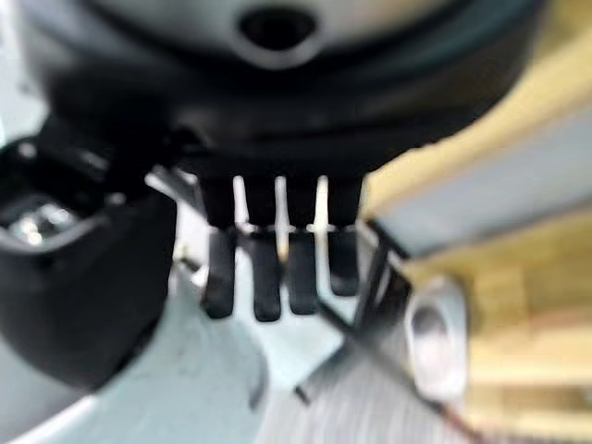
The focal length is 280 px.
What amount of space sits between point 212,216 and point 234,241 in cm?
1.8

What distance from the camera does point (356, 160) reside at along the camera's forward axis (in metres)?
0.070

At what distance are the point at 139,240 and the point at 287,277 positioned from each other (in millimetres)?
85

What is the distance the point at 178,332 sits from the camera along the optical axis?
10.0cm

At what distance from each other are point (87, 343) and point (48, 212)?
0.033 metres

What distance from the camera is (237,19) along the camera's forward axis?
0.041 metres

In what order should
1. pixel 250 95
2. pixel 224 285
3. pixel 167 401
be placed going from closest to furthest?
pixel 250 95
pixel 167 401
pixel 224 285

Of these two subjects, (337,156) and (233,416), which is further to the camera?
(233,416)

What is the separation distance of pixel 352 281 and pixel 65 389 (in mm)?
136

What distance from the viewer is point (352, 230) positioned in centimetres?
13.7

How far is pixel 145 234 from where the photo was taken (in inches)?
2.81

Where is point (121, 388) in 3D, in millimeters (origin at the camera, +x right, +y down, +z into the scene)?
(-55, 51, 90)

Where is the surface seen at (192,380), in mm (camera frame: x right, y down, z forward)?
(-38, 56, 105)

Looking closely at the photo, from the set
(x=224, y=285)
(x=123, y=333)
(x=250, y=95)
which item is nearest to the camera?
(x=250, y=95)

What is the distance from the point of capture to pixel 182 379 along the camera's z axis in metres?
0.102

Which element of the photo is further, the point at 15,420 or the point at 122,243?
the point at 15,420

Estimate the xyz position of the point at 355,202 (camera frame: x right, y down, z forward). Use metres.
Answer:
(0.028, -0.013, 0.126)

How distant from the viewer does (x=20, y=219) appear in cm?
6.4

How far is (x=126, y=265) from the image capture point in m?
0.069

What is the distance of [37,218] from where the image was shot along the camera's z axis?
0.072m

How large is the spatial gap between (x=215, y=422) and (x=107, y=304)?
7.8 centimetres

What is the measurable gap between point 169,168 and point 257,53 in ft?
0.153
